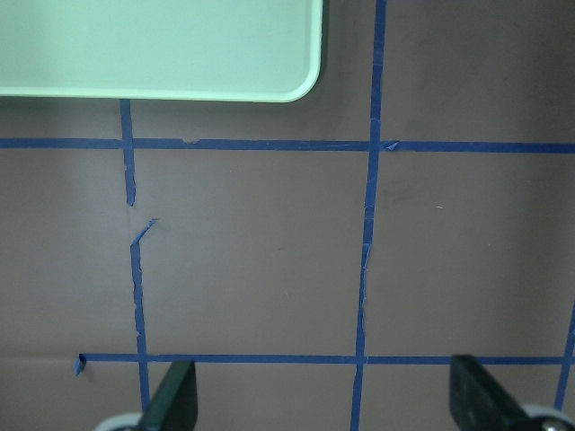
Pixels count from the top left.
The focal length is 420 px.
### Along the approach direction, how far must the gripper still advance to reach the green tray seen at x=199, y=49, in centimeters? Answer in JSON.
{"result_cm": 24.8}

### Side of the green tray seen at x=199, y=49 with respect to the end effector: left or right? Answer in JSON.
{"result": "left"}

